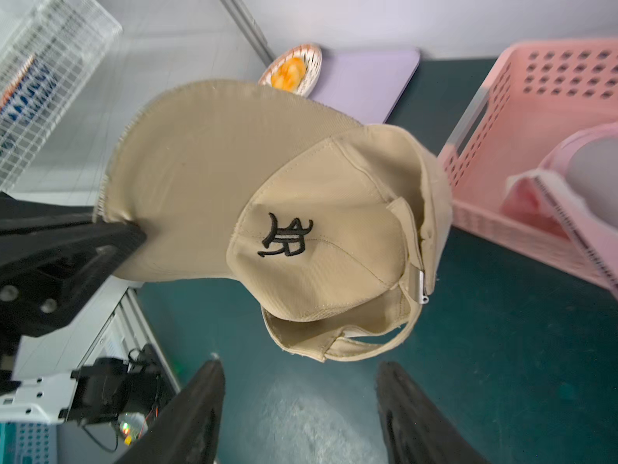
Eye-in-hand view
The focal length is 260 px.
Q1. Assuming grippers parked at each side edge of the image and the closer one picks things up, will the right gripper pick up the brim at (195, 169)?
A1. no

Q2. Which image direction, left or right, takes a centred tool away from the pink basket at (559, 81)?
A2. left

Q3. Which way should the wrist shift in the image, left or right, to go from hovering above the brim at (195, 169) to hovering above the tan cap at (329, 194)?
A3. right

